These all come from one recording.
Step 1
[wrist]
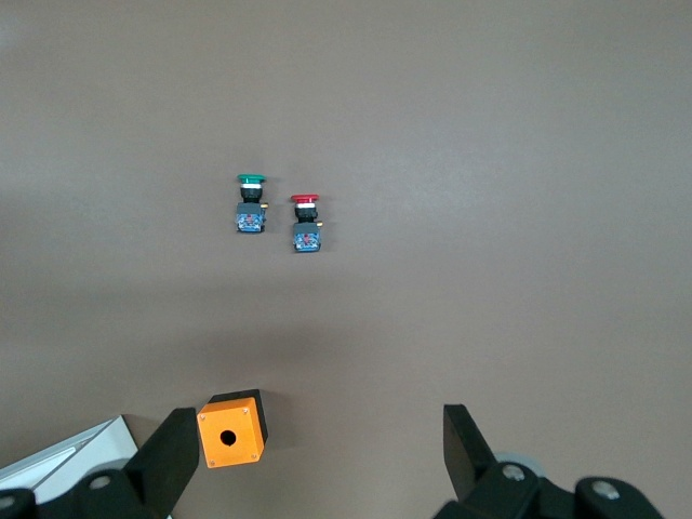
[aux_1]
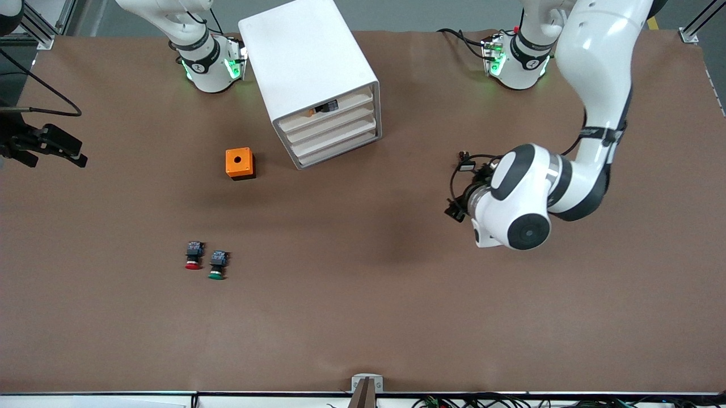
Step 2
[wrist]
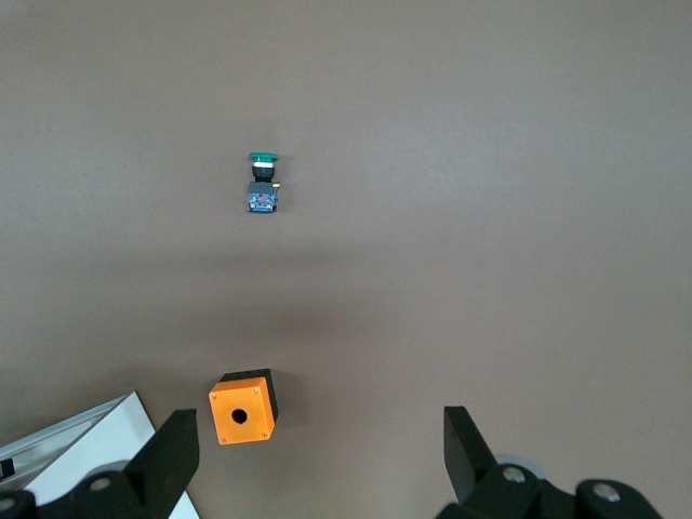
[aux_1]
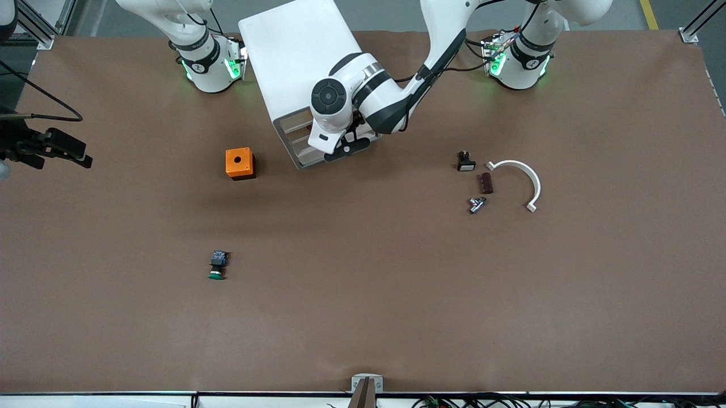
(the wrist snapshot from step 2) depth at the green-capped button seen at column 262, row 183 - 54.9cm
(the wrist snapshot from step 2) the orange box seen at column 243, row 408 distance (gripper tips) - 44.3cm
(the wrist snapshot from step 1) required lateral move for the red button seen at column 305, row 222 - left
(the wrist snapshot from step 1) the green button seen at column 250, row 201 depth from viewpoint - 57.0cm
